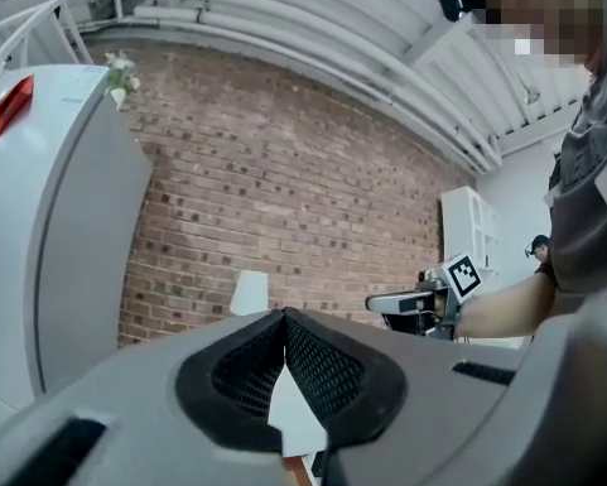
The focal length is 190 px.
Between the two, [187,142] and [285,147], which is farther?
[285,147]

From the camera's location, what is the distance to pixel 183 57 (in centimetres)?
71.9

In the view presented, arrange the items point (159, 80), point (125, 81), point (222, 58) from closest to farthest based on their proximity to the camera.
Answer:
point (125, 81)
point (159, 80)
point (222, 58)

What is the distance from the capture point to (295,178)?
3.291 feet

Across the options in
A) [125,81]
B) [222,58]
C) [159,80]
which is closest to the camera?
[125,81]

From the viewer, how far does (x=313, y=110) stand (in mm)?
1086

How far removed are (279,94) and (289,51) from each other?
0.297 meters

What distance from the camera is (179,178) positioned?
0.748m

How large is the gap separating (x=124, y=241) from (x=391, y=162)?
1.708 m

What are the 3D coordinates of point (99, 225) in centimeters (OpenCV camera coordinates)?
(-58.0, -2.9, 36.4)

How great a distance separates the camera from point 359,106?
127.1 centimetres

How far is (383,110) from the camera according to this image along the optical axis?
1373 millimetres

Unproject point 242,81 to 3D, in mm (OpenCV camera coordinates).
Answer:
(-349, -1000, 889)

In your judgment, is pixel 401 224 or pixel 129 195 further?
pixel 401 224

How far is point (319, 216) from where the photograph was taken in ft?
3.454

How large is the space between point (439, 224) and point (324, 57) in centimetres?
162.1

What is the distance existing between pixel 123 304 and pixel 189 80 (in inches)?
50.29

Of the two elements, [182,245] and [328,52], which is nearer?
[182,245]

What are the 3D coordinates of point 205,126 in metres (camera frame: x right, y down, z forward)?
(-0.506, -0.605, 0.797)

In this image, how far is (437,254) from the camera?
152.1 cm

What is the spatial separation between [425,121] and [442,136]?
29.1cm

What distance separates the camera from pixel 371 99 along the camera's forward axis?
4.199 feet

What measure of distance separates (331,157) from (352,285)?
786 millimetres
